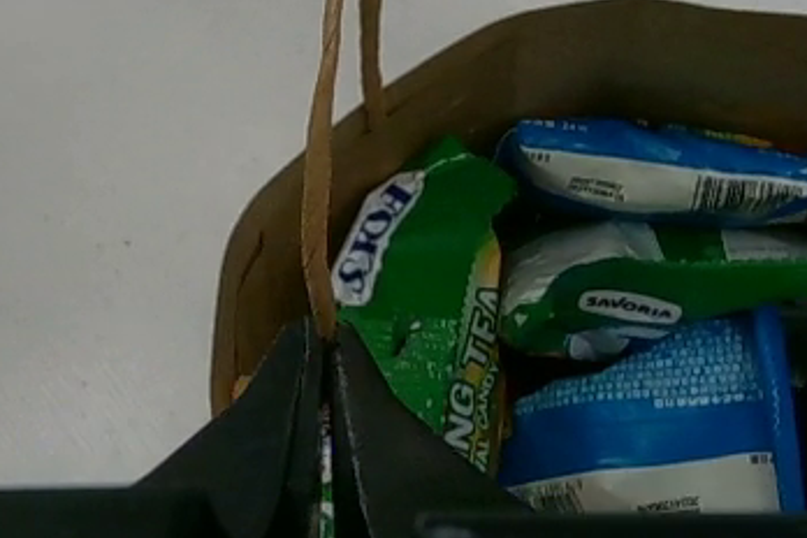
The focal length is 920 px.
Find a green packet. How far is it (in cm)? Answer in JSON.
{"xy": [599, 288], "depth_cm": 21.3}
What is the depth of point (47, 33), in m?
0.54
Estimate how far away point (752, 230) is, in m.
0.26
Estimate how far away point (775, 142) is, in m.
0.25
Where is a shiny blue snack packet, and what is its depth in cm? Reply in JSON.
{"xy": [587, 165], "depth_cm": 25.3}
